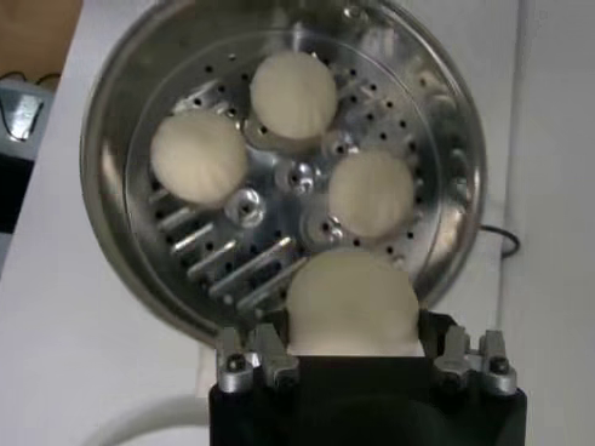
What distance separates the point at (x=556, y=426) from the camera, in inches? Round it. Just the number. 15
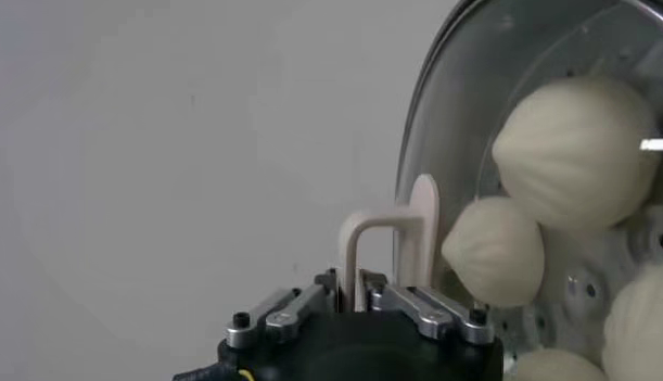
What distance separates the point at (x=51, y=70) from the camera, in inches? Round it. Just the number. 18
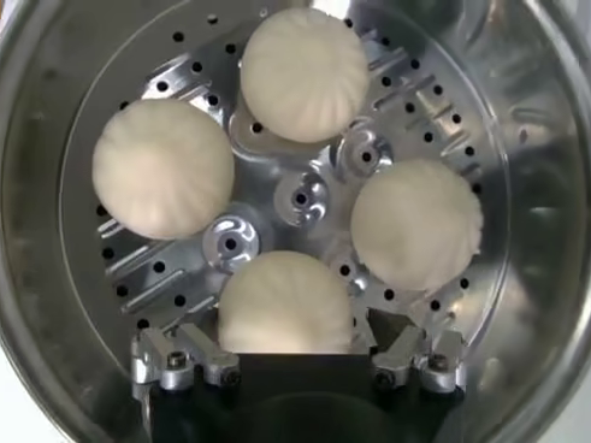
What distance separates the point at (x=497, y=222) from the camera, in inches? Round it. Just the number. 10
